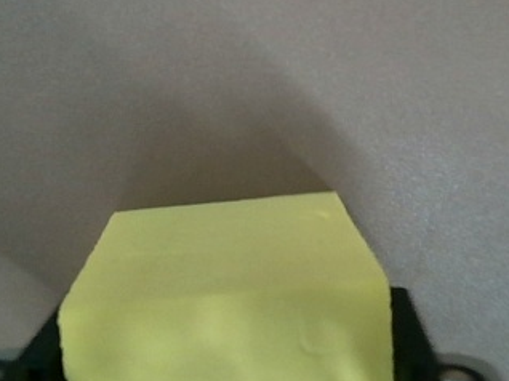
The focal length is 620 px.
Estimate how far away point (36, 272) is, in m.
0.173
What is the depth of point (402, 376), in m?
0.122
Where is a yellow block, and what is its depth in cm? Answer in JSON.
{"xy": [226, 325], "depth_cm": 11.6}
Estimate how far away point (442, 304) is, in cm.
18.3
